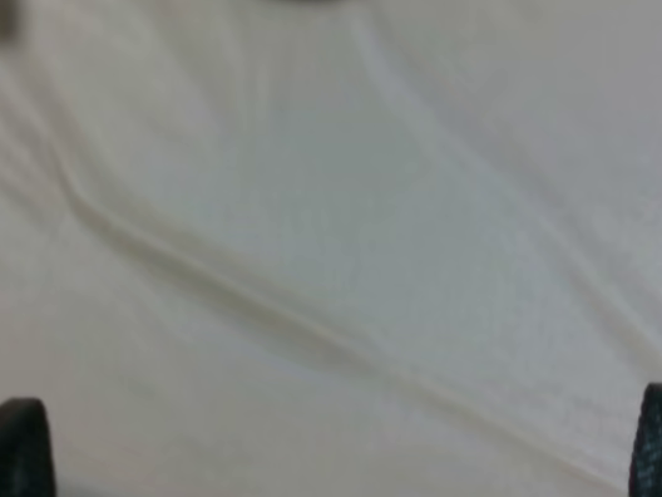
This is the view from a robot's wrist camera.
Depth reading at the spot at pixel x=396, y=380 (cm)? -> 35.9 centimeters
Give me the range from the camera to the spot at pixel x=222, y=495. Answer in cm. -> 34.1 centimeters
What's the z-distance of the spot at pixel x=267, y=198 from the camera (cm)? -> 37.0 centimeters
does the camera sit more than 10 centimeters from the spot at pixel x=184, y=235 -> Yep
How far away does the spot at pixel x=314, y=254 sit from the point where this was shot (cm)? -> 36.7 centimeters
Quick check: how far is the spot at pixel x=267, y=198 from the spot at pixel x=314, y=254 (cm)? -> 3.6 centimeters
Need depth of the spot at pixel x=187, y=385 from the camera. Answer in cm. -> 34.9 centimeters
